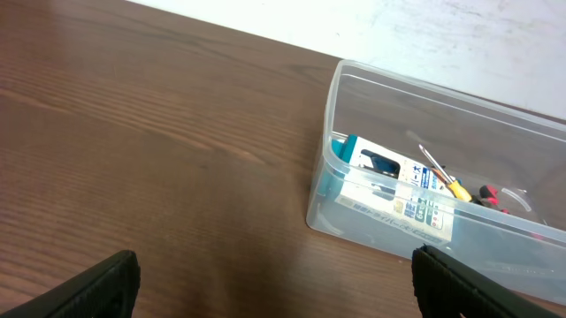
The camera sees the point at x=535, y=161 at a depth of 35.0 cm.
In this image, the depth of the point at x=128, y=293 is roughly 8.9 cm.
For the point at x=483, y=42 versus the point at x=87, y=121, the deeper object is the point at x=483, y=42.
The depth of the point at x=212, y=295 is 21.5 cm.
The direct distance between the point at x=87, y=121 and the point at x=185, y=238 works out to 18.6 cm.
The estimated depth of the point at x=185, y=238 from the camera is 24.2 cm.
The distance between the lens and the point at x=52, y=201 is 24.0 cm.
